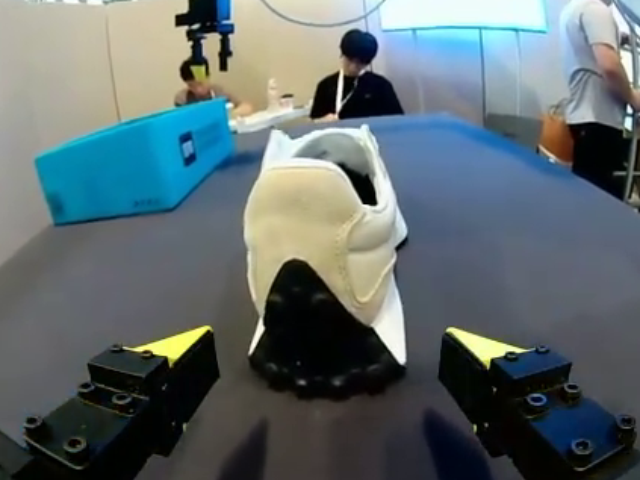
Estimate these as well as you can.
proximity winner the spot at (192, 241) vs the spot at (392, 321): The spot at (392, 321)
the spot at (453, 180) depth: 41.9 cm
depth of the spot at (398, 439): 13.3 cm
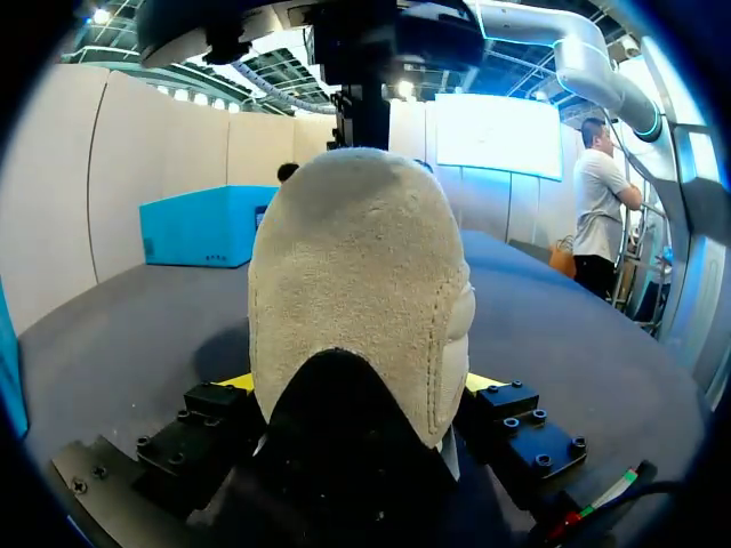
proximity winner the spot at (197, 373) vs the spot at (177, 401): The spot at (177, 401)
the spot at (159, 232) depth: 36.4 cm
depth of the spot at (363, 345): 7.3 cm
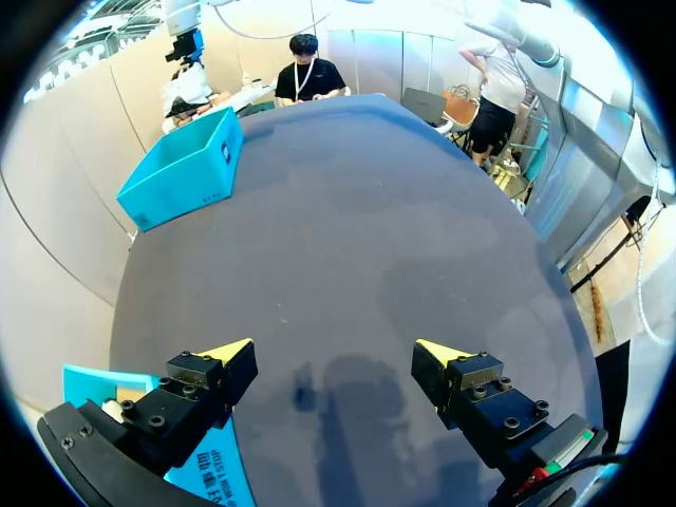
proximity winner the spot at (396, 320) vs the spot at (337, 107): The spot at (396, 320)
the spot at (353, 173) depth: 47.4 cm
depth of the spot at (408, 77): 158.1 cm
